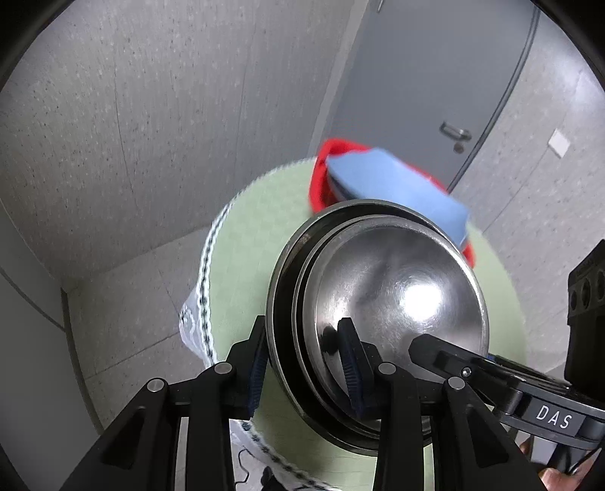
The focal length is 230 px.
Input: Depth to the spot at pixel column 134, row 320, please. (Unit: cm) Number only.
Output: 96.5
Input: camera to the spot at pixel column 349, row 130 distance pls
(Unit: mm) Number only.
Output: 1262
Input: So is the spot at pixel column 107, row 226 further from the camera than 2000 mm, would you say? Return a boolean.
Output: False
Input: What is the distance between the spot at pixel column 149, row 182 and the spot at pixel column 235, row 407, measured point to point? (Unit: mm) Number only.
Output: 1269
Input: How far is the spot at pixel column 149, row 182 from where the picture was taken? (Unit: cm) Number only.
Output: 95.4
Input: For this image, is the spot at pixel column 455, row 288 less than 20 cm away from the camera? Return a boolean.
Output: True
